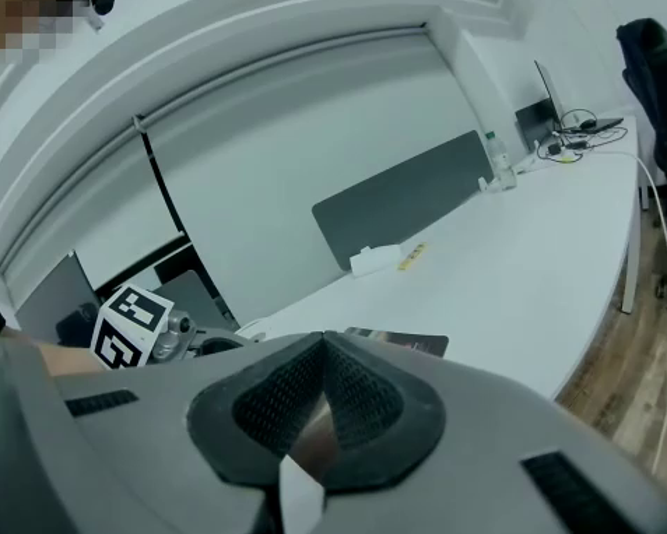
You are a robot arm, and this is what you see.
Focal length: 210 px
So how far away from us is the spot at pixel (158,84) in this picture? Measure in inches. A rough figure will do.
The camera is 20 inches from the spot at pixel (158,84).
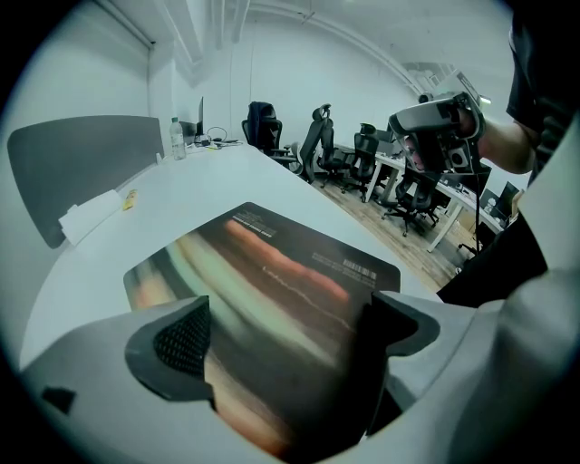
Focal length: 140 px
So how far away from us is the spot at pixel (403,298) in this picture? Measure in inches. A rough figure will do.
The camera is 3 inches from the spot at pixel (403,298).
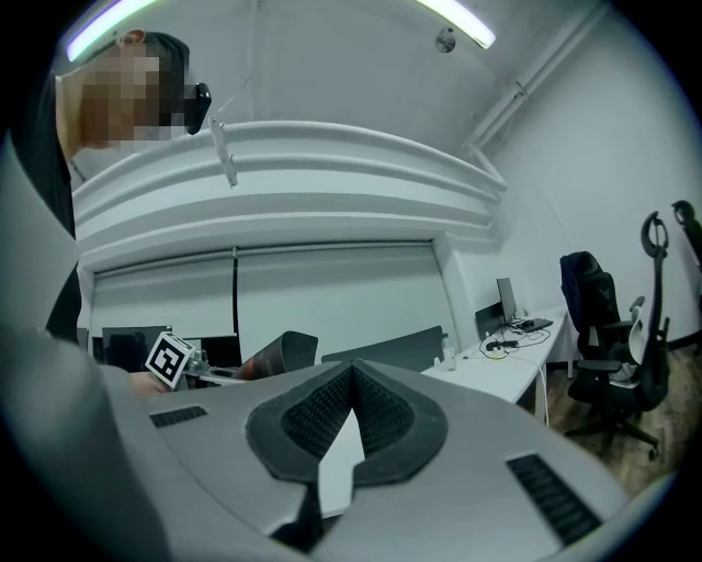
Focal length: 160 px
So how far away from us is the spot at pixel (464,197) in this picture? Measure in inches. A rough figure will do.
The camera is 64 inches from the spot at pixel (464,197).
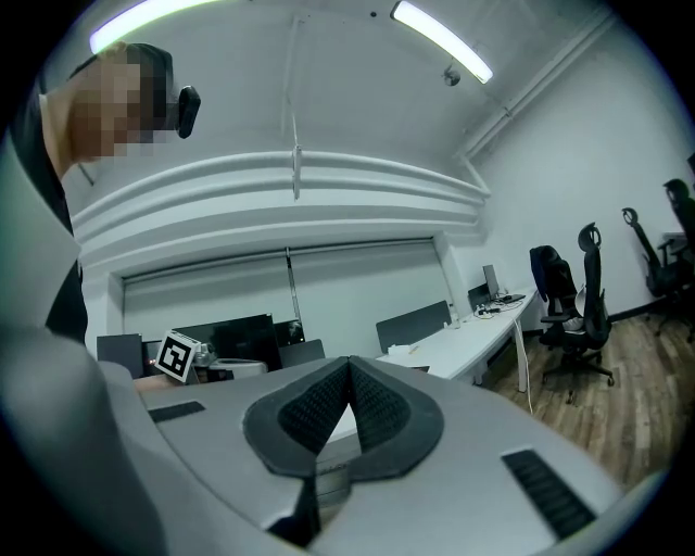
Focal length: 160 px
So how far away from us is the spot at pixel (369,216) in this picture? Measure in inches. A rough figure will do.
The camera is 63 inches from the spot at pixel (369,216).
